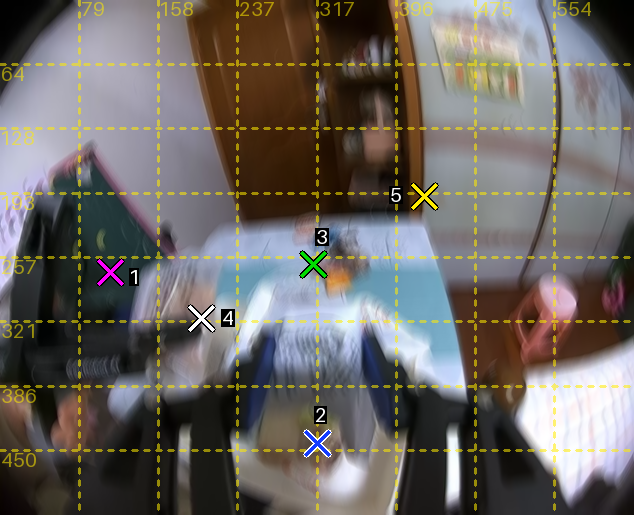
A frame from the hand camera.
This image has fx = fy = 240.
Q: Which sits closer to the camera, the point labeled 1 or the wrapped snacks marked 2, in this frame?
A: the wrapped snacks marked 2
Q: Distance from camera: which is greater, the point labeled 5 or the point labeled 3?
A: the point labeled 5
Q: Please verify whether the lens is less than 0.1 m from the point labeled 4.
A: no
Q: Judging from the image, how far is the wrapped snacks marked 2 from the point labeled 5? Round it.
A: 1.01 m
